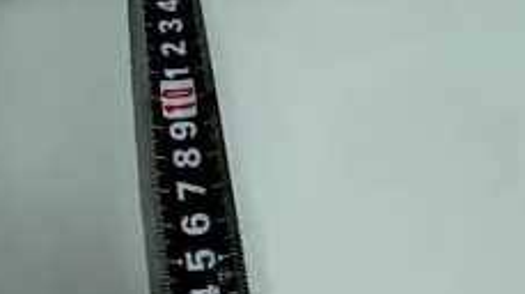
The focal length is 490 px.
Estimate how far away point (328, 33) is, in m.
0.158
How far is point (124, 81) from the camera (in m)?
0.153
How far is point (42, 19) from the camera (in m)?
0.164
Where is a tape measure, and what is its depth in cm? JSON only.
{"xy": [202, 290], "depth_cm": 11.4}
